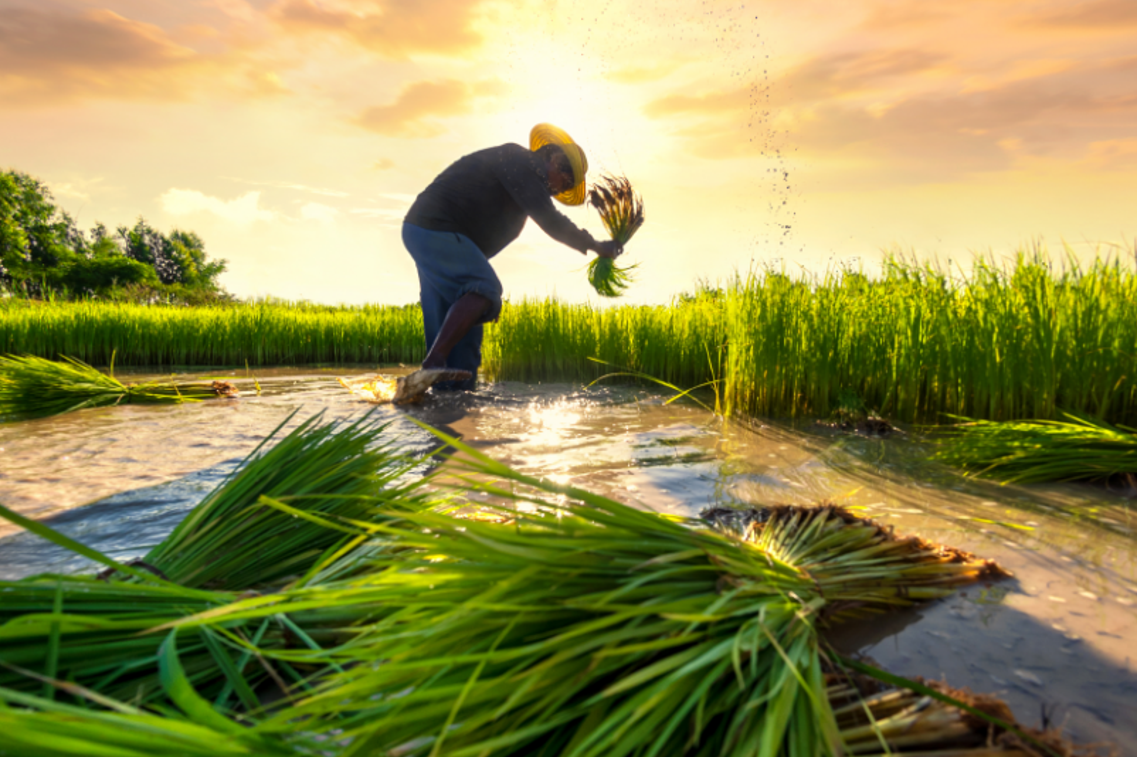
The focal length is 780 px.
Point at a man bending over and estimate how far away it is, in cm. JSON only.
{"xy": [481, 234], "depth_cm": 328.1}
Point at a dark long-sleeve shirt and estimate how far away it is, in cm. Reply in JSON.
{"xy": [495, 200], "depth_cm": 320.7}
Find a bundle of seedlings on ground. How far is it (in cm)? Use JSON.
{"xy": [291, 506], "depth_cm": 113.7}
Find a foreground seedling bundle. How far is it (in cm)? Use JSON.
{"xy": [9, 384], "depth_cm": 251.4}
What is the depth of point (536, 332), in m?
3.694
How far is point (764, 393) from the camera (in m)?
2.514
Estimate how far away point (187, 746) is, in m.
0.787
